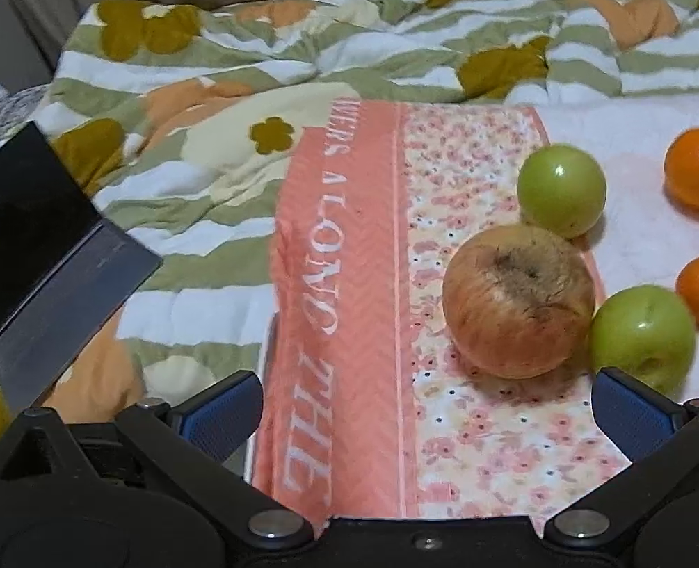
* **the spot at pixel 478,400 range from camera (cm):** 24
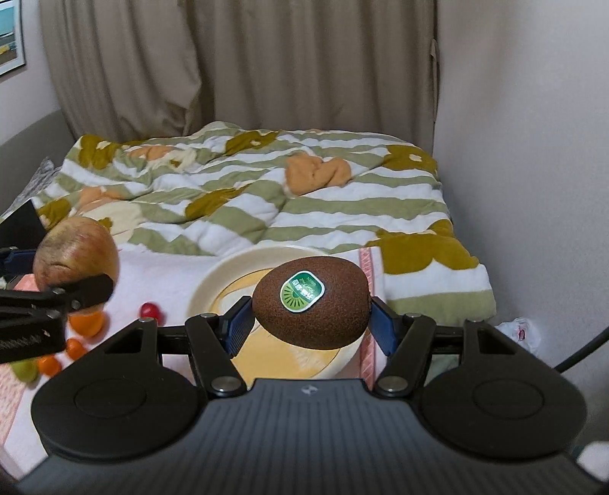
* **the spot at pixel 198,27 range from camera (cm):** 102
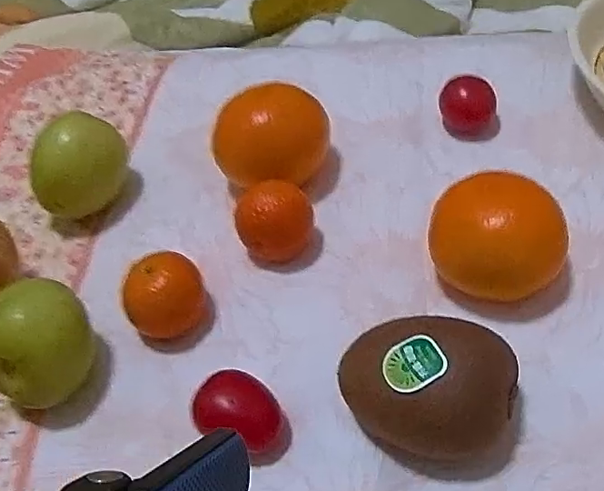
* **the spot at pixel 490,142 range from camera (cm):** 35
